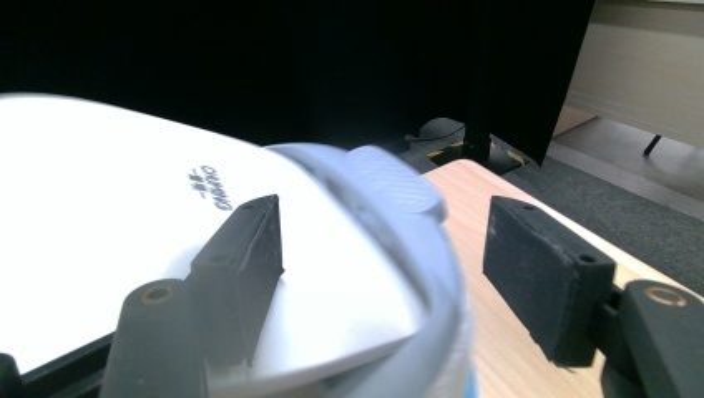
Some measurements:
When you look at this photo, can you tell me which of the two, the point at 655,111 or the pale blue hinge hump seen at 391,188, is positioned farther away from the camera that took it?
=> the point at 655,111
How much farther from the camera is the point at 488,320 than the point at 522,264? Give it in cm.
=> approximately 31 centimetres
If you measured straight from the point at 635,42 to the point at 522,264 with a ruler, what would you get? Give it in cm.
=> approximately 167 centimetres
How far into the scene is the point at 601,40, counting from the camera? Give it in cm.
=> approximately 139 centimetres
What depth would a depth sensor at the camera report for the point at 611,143? Give it in cm.
=> approximately 178 centimetres
depth check: the point at 472,155 beyond the point at 635,42? Reply YES or NO.
=> YES
